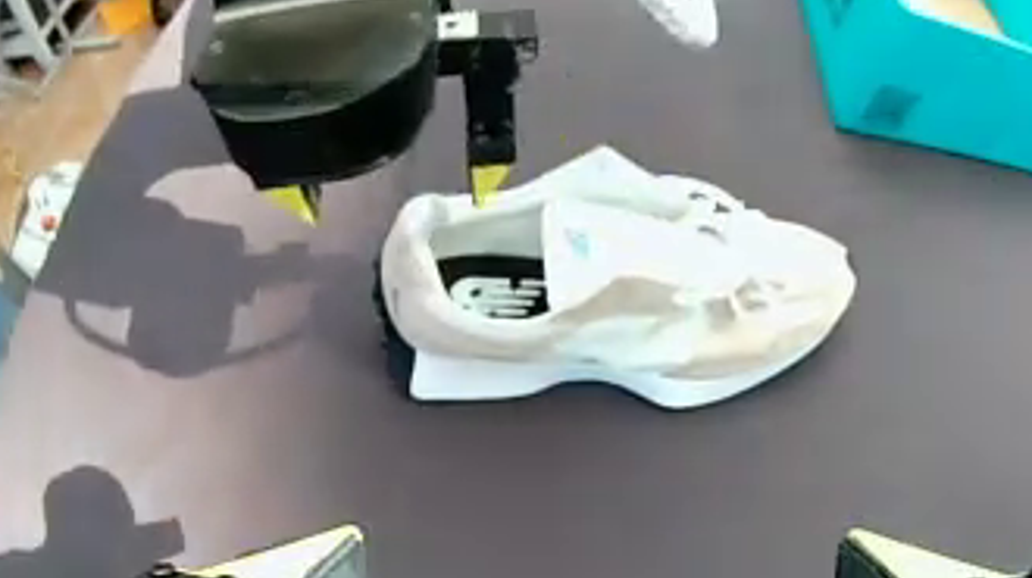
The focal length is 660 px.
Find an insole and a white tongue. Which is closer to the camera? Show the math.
Insole: pixel (501, 285), depth ~ 37.5 cm
White tongue: pixel (598, 245), depth ~ 33.3 cm
Depths: 33.3 < 37.5
Closer to the camera: white tongue
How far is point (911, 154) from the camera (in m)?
0.540
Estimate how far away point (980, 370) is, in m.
0.441
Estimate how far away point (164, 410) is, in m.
0.348
